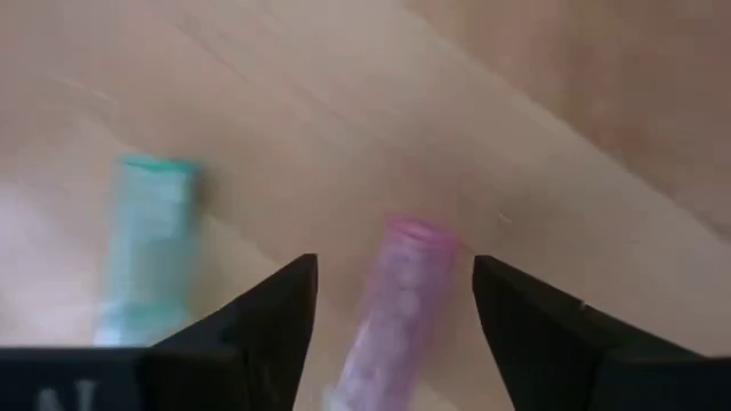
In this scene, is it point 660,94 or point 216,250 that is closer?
point 660,94

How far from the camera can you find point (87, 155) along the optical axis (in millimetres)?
131

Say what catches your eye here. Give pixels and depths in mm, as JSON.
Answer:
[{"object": "lilac medicine bottle", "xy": [400, 301], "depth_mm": 116}]

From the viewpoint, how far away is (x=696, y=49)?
0.09 metres

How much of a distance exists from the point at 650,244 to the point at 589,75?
50mm

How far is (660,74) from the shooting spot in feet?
0.31

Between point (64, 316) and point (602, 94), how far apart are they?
20.4cm

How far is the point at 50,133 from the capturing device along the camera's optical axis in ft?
0.43

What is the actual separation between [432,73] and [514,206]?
45 millimetres

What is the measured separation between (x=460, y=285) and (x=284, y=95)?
81mm

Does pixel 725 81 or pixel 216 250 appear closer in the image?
pixel 725 81

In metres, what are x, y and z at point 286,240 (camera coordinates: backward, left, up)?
(-0.123, 0.026, -0.012)

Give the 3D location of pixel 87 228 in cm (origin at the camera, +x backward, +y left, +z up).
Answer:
(-13.7, 10.3, -0.9)

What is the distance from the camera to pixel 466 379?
12.0cm

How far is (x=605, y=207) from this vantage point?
103mm

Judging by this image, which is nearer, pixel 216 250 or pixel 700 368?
pixel 700 368

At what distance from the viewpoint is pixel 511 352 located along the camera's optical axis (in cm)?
8.3

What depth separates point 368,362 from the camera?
120 mm
